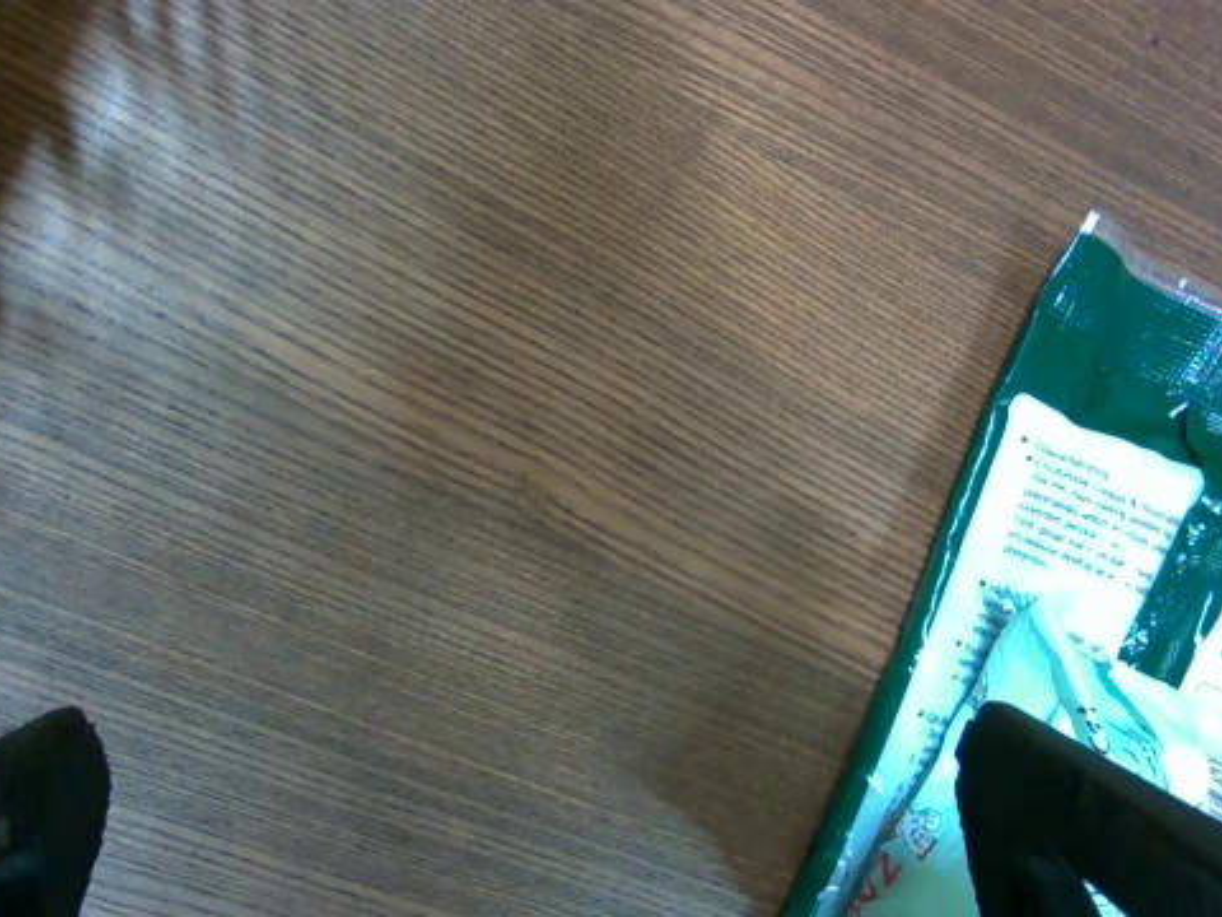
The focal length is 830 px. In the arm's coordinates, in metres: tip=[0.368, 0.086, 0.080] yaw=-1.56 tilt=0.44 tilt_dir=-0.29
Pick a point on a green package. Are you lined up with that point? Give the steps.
Green package: at (1149, 505)
Where the gripper would land: (475, 592)
Gap right in the image ~ 0.166 m
Gap up in the image ~ 0.020 m
Image right, in the arm's axes = (cos(yaw), sin(yaw)) = (cos(-1.56), sin(-1.56)) = (0.011, -1.000)
Image up, in the arm's axes = (-sin(yaw), cos(yaw)) = (1.000, 0.011)
Move = gap right * image right + gap up * image up = 0.166 * (0.011, -1.000) + 0.020 * (1.000, 0.011) = (0.022, -0.166) m
New position = tip + move = (0.368, 0.086) + (0.022, -0.166) = (0.390, -0.080) m
Length of the move = sqrt(0.022**2 + (-0.166)**2) = 0.167 m
Lined up (within 0.02 m)? 0.167 >= 0.02, so no
